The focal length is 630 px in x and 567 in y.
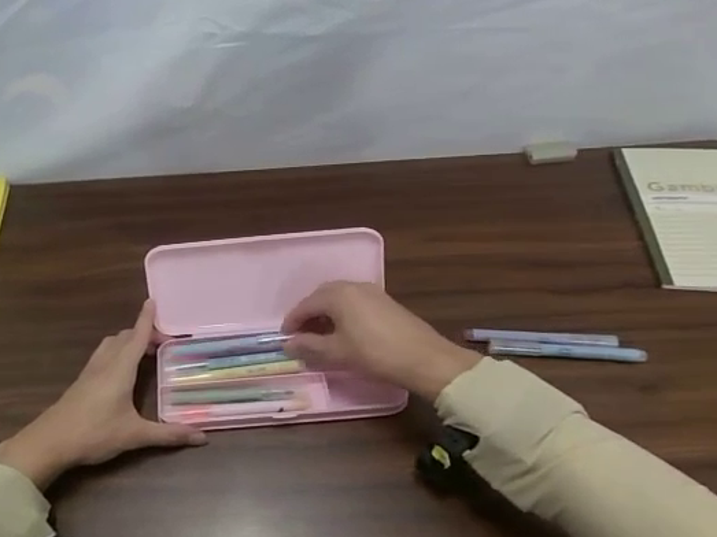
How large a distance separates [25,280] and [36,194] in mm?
157

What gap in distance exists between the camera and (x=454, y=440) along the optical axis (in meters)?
0.444

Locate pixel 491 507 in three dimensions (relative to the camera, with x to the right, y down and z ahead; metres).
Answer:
(0.092, 0.192, 0.499)

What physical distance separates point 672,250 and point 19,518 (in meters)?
0.612

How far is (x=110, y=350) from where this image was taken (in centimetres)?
49.1

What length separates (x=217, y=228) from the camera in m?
0.674

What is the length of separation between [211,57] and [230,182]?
0.195 m

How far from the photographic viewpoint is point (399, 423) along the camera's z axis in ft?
1.737

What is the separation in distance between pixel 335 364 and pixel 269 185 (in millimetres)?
317

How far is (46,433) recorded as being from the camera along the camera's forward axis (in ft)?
1.399

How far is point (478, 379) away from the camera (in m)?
0.429

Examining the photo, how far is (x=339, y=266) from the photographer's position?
21.85 inches

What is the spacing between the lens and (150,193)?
28.02 inches

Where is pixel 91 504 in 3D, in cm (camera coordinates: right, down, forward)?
(-19.9, 20.2, 45.3)

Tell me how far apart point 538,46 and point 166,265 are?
16.45 inches

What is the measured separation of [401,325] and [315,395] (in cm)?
11.3

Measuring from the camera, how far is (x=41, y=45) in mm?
529

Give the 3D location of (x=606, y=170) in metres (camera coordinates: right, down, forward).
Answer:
(0.255, -0.117, 0.766)
